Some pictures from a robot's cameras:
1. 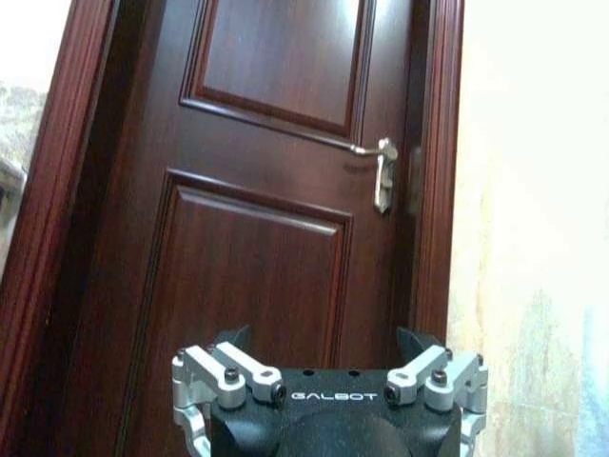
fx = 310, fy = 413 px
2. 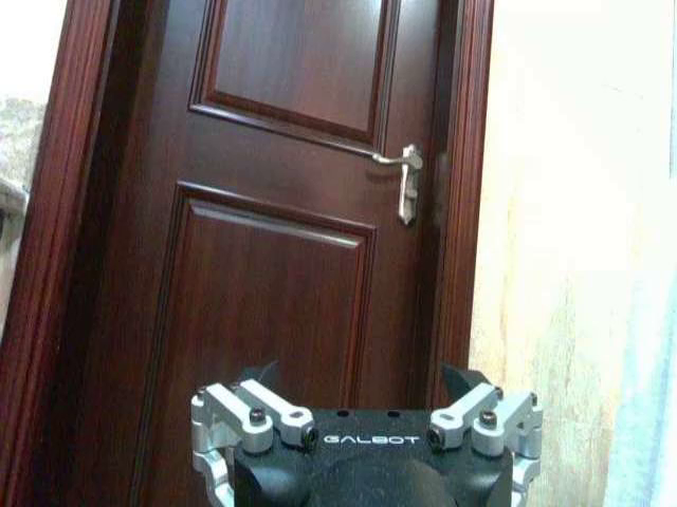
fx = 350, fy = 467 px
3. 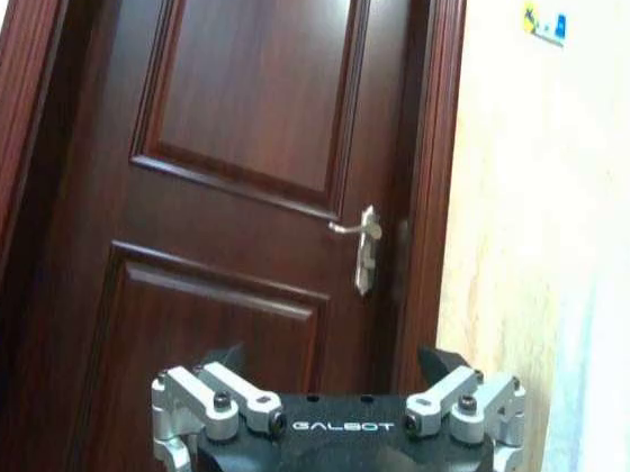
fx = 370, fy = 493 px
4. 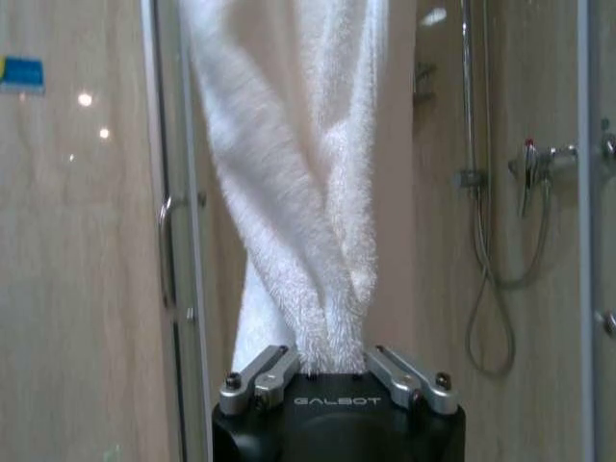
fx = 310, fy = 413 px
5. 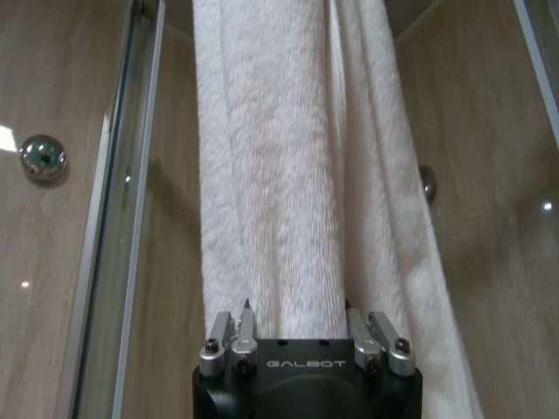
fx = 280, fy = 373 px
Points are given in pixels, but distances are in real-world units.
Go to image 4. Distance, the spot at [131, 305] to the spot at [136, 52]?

~52.9 centimetres

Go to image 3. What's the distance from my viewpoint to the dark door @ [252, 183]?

Looks like 78.3 centimetres.

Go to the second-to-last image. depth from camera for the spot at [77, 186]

Roughly 81.5 centimetres from the viewpoint.

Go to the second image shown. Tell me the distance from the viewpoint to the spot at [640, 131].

About 83.0 centimetres.

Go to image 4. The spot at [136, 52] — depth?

Its depth is about 86.9 centimetres.

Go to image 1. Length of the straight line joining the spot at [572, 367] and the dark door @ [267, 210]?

Looks like 72.6 centimetres.

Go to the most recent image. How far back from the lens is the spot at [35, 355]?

About 62.9 centimetres.

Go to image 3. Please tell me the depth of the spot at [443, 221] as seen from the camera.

Looks like 73.7 centimetres.

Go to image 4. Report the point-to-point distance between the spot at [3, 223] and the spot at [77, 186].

Straight line: 16.5 centimetres.

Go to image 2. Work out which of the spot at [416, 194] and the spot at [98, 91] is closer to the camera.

The spot at [98, 91] is the nearer one.

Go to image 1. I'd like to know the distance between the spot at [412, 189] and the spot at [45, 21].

Straight line: 82.4 centimetres.

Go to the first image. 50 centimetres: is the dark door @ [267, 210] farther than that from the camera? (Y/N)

Y.

